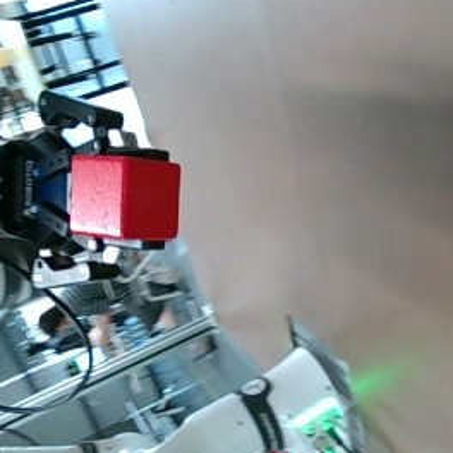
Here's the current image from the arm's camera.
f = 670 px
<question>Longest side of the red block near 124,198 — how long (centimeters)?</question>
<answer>6 centimeters</answer>
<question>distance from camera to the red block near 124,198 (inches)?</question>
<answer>14 inches</answer>
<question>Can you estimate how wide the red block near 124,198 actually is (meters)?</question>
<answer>0.05 meters</answer>
